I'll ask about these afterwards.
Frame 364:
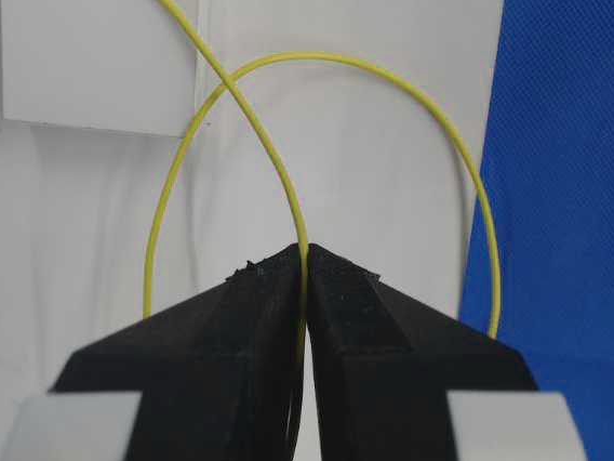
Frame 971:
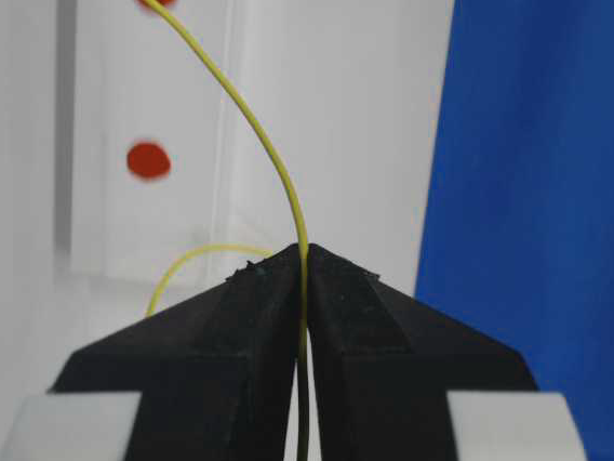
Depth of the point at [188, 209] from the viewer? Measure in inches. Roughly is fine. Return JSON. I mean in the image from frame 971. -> {"estimate_in": 11}
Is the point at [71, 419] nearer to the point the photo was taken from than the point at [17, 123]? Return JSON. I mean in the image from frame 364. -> {"estimate": true}
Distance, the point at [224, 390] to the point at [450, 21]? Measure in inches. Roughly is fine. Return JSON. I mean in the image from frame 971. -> {"estimate_in": 10}
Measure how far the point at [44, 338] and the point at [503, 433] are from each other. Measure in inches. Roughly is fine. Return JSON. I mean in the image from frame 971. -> {"estimate_in": 11}
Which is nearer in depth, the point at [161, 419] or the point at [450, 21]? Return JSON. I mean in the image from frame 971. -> {"estimate": "point at [161, 419]"}
